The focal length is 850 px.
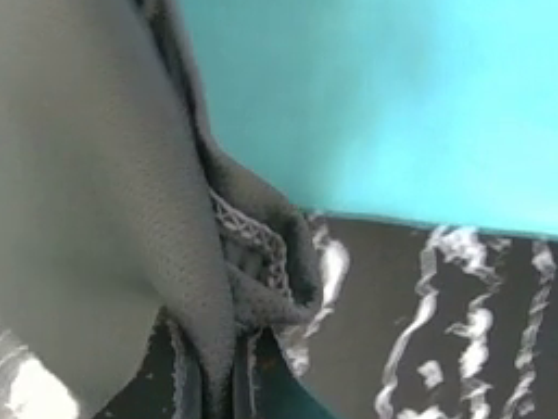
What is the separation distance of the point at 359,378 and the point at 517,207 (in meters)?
0.097

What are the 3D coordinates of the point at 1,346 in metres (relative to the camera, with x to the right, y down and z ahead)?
(-0.112, 0.055, 0.336)

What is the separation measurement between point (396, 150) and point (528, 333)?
108mm

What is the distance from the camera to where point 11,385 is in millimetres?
339

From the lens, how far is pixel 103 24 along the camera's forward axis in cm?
14.7

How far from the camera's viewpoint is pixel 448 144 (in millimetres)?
338

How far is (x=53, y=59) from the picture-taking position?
14.7 cm

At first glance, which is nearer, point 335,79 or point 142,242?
point 142,242

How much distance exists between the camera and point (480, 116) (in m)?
0.339

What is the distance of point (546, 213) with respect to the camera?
1.154ft

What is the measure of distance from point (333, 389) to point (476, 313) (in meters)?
0.070

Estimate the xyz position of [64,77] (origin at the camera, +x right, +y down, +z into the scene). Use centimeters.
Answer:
(-3.8, -2.3, 14.7)

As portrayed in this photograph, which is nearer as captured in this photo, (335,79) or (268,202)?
(268,202)

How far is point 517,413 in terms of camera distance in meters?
0.383

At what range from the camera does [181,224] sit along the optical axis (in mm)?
132

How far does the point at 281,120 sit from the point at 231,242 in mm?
188

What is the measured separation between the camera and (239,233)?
14.2 cm

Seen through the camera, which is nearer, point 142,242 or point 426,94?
point 142,242

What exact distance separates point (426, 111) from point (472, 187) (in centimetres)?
3.6

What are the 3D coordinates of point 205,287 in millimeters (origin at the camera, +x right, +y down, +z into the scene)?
(-11, 12, 128)
